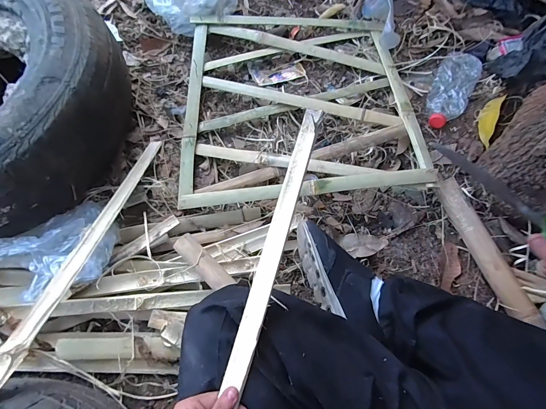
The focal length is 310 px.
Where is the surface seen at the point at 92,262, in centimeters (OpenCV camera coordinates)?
(-31.0, 9.9, 52.7)

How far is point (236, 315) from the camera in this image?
0.382 m

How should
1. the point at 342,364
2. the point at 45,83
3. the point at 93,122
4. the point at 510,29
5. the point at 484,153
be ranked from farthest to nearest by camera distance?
1. the point at 510,29
2. the point at 484,153
3. the point at 93,122
4. the point at 45,83
5. the point at 342,364

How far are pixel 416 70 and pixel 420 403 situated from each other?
0.725m

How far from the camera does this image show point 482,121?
2.165ft

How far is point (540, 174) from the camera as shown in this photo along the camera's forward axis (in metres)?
0.488

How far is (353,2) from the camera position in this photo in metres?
0.838

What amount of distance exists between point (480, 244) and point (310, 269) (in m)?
0.326

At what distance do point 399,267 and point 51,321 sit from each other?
25.11 inches

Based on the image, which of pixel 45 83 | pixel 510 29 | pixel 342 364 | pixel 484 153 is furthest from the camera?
pixel 510 29

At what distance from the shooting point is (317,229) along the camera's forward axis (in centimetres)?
54.4

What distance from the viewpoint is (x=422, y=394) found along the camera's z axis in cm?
40.7

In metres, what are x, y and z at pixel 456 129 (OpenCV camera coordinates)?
(0.407, -0.166, 0.681)

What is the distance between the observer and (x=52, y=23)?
0.543m

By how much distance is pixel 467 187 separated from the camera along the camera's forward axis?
0.636 m

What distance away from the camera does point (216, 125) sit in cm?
69.6

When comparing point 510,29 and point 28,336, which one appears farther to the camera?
point 510,29

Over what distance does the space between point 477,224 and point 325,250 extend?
0.301 metres

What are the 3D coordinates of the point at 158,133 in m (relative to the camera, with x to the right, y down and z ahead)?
(-0.259, -0.160, 0.694)

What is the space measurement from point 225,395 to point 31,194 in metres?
0.452

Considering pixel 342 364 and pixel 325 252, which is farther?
pixel 325 252

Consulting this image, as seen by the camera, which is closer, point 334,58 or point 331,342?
point 331,342

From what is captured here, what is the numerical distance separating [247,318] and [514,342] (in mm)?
365
